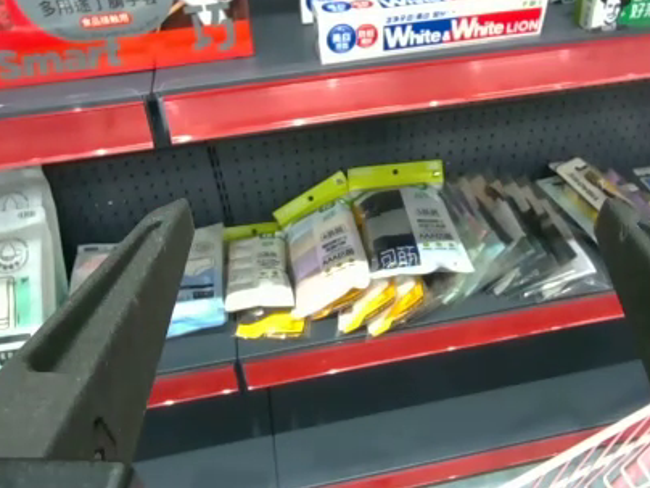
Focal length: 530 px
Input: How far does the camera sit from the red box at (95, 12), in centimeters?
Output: 45.1 cm
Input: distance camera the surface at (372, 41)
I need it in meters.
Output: 0.467 m
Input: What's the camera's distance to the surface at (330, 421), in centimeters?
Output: 111.0 cm
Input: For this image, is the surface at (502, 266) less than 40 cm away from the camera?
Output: nope
